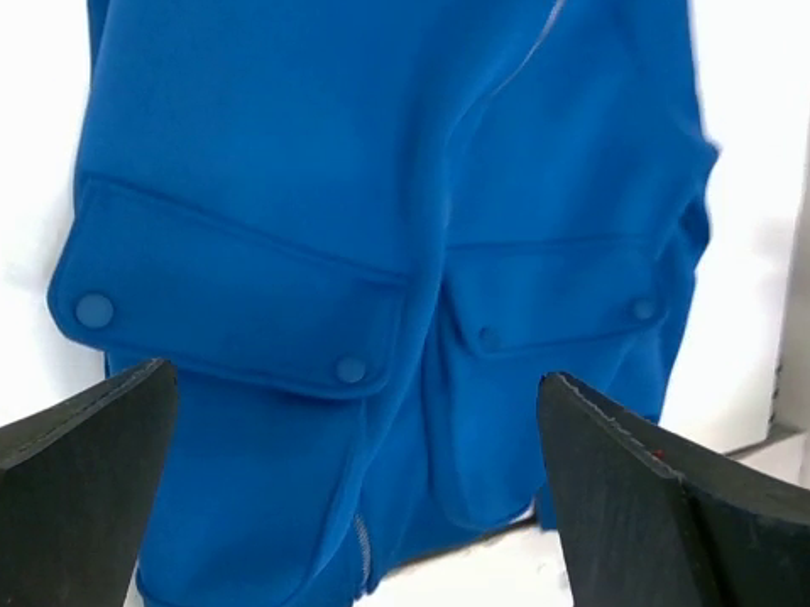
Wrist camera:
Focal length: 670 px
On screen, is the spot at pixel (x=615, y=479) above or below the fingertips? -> below
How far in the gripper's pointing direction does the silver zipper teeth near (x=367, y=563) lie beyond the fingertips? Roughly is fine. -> approximately 5 centimetres
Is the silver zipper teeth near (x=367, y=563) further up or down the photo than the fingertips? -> down
